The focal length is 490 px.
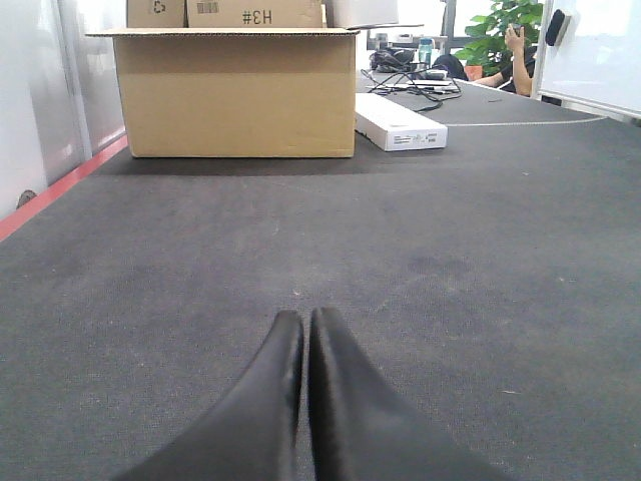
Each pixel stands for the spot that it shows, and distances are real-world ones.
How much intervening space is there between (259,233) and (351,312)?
0.21m

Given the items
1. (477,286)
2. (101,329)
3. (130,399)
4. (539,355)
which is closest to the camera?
(130,399)

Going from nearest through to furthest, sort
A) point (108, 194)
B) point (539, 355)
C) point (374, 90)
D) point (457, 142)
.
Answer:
point (539, 355)
point (108, 194)
point (457, 142)
point (374, 90)

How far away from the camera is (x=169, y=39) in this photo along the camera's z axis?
2.970 feet

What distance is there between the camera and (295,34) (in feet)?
2.77

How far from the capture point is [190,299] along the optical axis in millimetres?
490

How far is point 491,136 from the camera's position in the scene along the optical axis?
1179 millimetres

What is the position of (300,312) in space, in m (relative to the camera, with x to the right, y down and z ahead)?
(-0.006, 0.088, 0.466)

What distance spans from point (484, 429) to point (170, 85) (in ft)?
2.68

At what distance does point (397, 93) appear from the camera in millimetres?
1935

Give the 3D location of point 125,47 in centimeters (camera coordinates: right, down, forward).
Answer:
(-33.1, -31.1, 91.2)

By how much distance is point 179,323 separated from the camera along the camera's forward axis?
1.480ft

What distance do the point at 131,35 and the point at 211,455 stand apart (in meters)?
0.90

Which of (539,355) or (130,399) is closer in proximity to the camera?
(130,399)

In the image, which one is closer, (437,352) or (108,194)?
(437,352)

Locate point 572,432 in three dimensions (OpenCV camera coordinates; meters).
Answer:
(0.174, 0.141, 0.328)

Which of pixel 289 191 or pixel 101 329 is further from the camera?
pixel 289 191

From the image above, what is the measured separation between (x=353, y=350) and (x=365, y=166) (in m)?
0.86

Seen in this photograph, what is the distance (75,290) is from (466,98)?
1563 millimetres

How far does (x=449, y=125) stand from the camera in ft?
4.32

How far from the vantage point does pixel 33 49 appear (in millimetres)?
877

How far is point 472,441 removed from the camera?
1.054 ft

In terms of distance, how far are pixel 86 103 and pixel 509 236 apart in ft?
2.92
